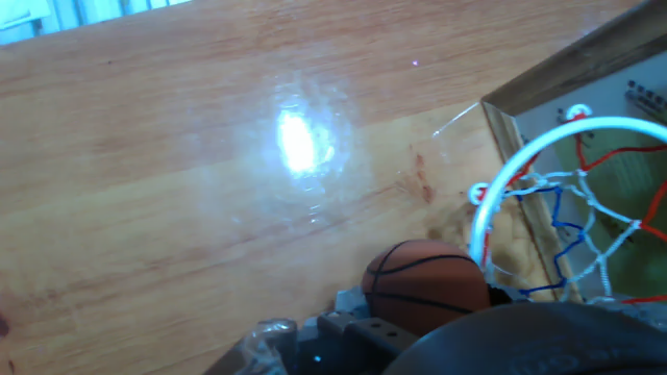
Along the camera's viewing axis, pixel (83, 294) is 48.0 centimetres out.
The camera is separated from pixel (44, 253) by 47.9 centimetres.
Looking through the camera, pixel (578, 249) is about 42.5 centimetres away.
Measured from the camera, pixel (88, 61) is 47.9 centimetres away.
From pixel (573, 156) to pixel (624, 34) it is 11.8 centimetres.
The estimated distance from pixel (578, 249) to pixel (44, 253) is 51.6 centimetres.
Comparing pixel (87, 122) and pixel (624, 34), the smaller distance from the camera belongs to pixel (624, 34).
Seen from the camera, pixel (573, 156) lies at a depth of 37.1 centimetres.
